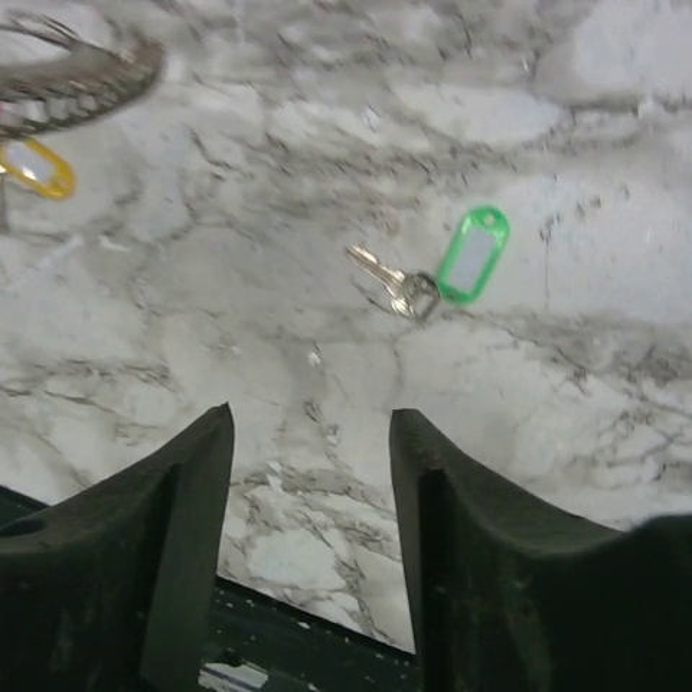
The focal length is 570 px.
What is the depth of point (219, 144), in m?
0.290
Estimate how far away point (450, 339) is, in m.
0.286
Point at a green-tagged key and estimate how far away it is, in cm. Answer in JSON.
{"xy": [467, 265], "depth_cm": 27.5}
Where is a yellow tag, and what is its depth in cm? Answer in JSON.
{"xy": [32, 162], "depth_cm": 30.8}
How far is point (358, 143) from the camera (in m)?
0.275
